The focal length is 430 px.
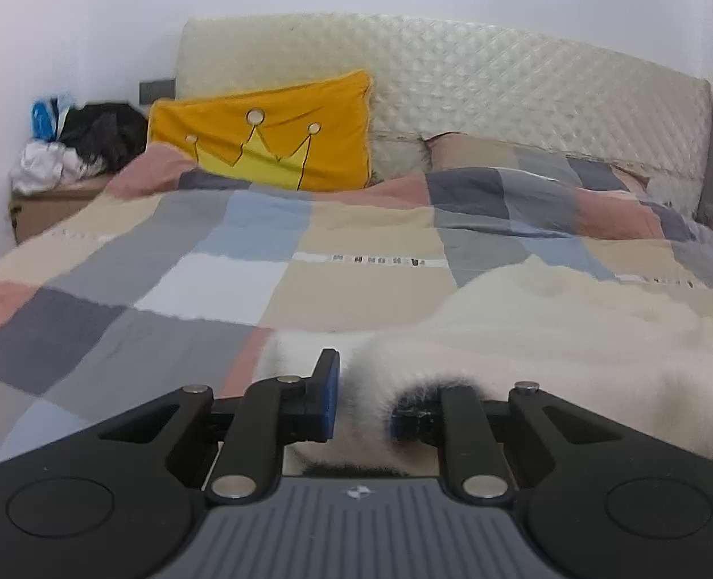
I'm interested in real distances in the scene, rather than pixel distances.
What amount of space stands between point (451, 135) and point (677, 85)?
822mm

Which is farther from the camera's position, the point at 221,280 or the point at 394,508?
the point at 221,280

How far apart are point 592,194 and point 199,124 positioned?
3.276 feet

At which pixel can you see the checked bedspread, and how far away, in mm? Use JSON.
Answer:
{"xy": [145, 302], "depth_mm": 489}

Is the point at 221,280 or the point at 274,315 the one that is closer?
the point at 274,315

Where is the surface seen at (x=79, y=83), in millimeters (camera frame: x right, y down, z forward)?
(-1010, -726, 1169)

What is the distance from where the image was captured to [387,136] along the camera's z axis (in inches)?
44.34

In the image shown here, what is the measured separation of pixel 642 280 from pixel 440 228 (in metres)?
0.40

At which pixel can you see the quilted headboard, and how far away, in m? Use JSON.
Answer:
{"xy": [504, 86], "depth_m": 1.054}

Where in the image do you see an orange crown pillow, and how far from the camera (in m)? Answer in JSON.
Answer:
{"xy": [270, 131], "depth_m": 1.019}

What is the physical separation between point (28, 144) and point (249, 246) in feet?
3.06

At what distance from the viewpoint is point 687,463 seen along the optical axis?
0.06 metres

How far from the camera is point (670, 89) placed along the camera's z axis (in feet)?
3.20

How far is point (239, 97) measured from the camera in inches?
40.89

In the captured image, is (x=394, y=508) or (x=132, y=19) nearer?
(x=394, y=508)

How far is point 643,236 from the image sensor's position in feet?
2.59

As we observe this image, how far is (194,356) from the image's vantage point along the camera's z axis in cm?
40.7

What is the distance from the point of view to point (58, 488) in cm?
5.2

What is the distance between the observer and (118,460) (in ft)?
0.21

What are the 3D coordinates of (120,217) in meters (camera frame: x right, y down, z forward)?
(-0.476, -0.138, 0.757)
